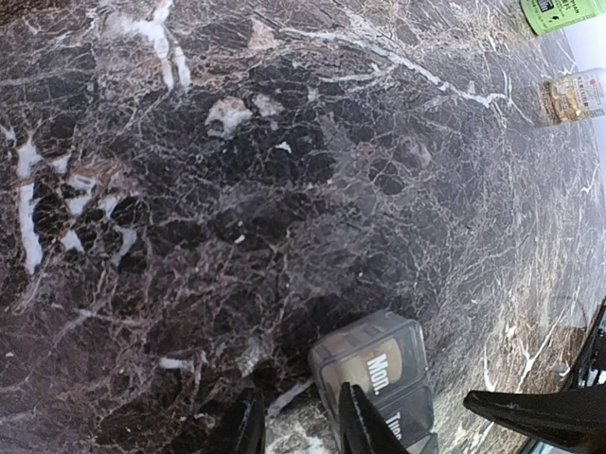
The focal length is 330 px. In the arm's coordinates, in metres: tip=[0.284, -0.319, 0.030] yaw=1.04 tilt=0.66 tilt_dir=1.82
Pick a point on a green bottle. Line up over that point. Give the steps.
Green bottle: pixel (543, 21)
Spot straight below the gripper: (278, 380)
Offset right in the image ~ 0.306 m
Offset up in the image ~ 0.278 m
Image right, in the arm's axes = (cos(yaw), sin(yaw)) = (cos(1.04), sin(1.04)) = (0.506, 0.862)
Image up, in the arm's axes = (-sin(yaw), cos(yaw)) = (-0.862, 0.506)
Move = offset right * image right + offset up * image up = 0.306 * (0.506, 0.862) + 0.278 * (-0.862, 0.506) = (-0.085, 0.404) m
Target = tip + move = (0.284, -0.319) + (-0.085, 0.404) = (0.199, 0.085) m
Distance to move = sqrt((-0.085)**2 + 0.404**2) = 0.413 m
Lined up before moving (within 0.02 m)? 0.413 >= 0.02, so no
